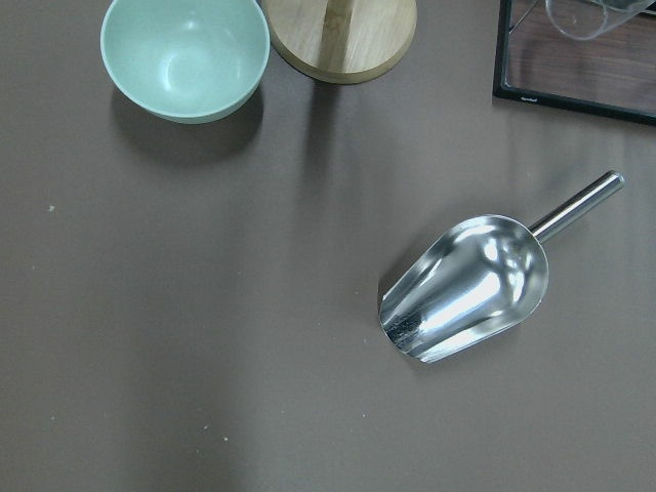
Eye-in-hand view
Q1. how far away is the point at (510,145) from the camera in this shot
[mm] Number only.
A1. 461

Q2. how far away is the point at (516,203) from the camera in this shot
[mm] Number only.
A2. 453

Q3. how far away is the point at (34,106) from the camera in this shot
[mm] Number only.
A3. 420

